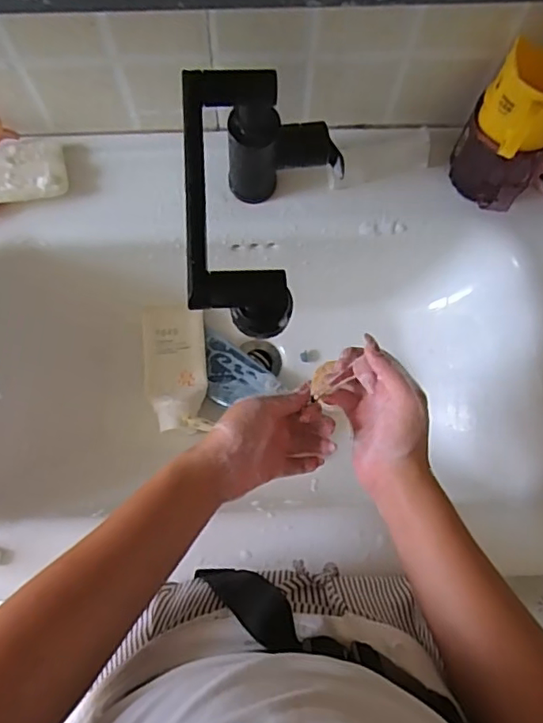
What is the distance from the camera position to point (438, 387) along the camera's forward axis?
26.18 inches

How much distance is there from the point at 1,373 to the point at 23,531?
0.158m

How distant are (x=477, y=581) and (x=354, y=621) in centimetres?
8.7

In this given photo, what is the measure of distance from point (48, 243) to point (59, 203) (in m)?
0.044

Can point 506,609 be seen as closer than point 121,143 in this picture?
Yes

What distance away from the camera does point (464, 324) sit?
2.128 ft

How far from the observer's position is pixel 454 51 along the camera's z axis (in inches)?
20.95

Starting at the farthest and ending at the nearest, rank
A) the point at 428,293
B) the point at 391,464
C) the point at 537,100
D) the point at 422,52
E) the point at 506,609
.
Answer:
1. the point at 428,293
2. the point at 422,52
3. the point at 537,100
4. the point at 391,464
5. the point at 506,609

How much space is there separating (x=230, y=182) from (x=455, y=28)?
0.254 meters

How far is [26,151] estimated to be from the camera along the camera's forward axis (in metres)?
0.588

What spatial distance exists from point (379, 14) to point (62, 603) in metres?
0.517

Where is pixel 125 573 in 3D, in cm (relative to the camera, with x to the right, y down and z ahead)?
(-9.6, 14.0, 37.3)

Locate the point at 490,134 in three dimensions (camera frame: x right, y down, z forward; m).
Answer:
(0.204, -0.212, 0.526)

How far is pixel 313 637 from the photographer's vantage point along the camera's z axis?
365mm

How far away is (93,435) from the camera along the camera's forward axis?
63.1 centimetres

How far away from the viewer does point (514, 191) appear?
1.743 feet

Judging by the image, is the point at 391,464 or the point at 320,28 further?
the point at 320,28

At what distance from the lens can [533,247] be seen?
0.590 metres

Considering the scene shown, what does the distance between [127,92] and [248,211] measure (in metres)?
0.166

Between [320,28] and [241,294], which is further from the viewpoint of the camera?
[320,28]

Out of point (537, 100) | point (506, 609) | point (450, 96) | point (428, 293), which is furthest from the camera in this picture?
point (428, 293)

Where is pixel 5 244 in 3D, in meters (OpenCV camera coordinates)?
(-0.277, -0.122, 0.588)

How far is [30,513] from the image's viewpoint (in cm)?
56.7
